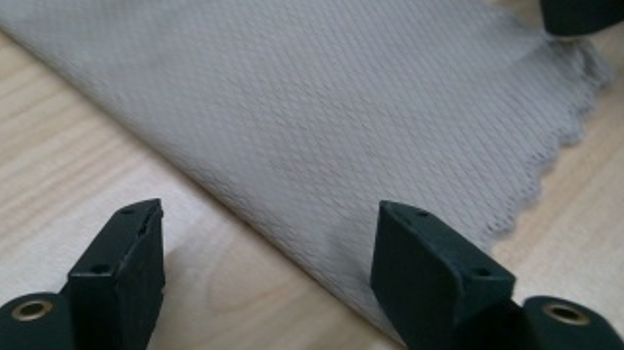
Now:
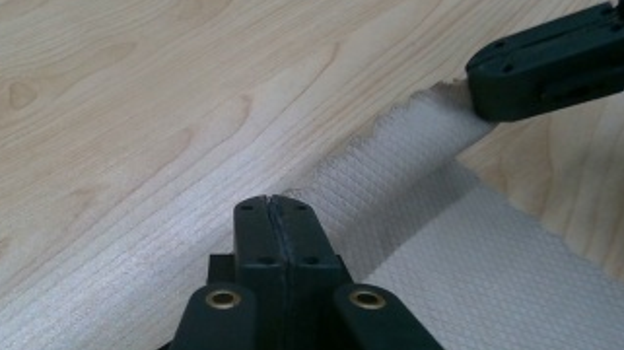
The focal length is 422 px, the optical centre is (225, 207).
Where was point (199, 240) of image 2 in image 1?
out of view
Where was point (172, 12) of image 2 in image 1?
out of view
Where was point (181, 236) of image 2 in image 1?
out of view
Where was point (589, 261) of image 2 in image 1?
out of view
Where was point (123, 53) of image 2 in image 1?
out of view
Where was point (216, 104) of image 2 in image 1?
out of view
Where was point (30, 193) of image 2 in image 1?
out of view
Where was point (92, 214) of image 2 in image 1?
out of view
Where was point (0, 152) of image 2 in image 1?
out of view
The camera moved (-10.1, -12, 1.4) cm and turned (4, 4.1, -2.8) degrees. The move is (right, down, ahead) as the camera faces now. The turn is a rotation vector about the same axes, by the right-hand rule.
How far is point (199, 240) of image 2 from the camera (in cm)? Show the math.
In image 1: out of view, so can't triangulate
Estimated depth: about 15.4 cm
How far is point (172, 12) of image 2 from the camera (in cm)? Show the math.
In image 1: out of view, so can't triangulate
Estimated depth: about 21.4 cm
